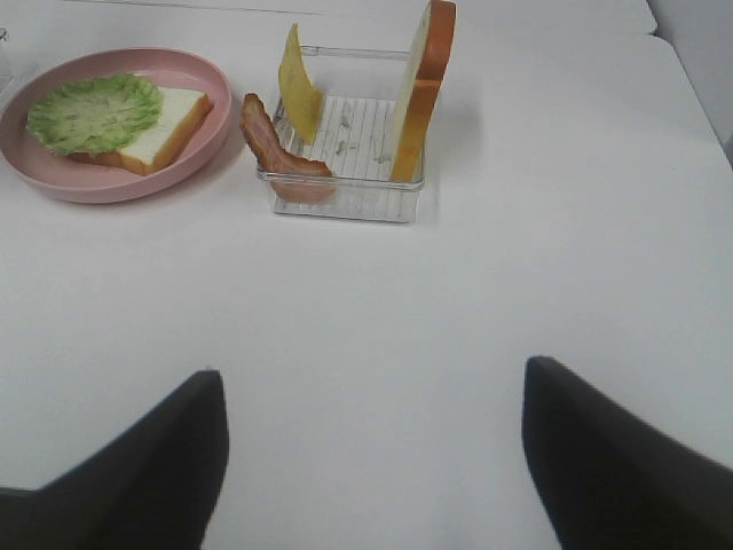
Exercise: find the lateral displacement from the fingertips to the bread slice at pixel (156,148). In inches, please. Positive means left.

6.8

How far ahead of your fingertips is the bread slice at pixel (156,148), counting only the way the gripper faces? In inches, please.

15.6

